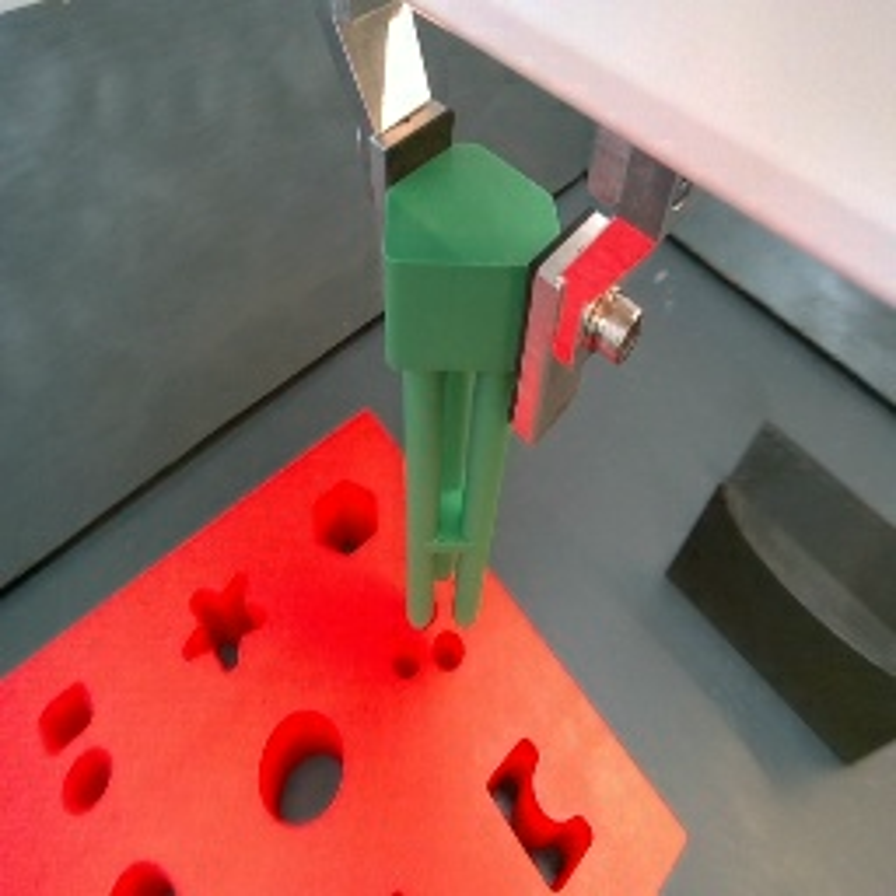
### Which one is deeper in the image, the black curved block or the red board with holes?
black curved block

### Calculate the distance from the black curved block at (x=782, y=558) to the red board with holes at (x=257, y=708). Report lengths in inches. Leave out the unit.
12.6

